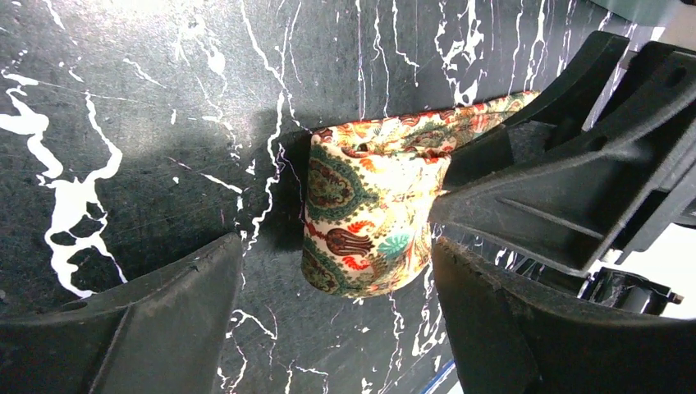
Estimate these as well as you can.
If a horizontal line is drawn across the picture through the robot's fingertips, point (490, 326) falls below it.
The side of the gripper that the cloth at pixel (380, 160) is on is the right.
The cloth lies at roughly 13 cm from the camera.
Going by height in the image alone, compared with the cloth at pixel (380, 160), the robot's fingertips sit lower.
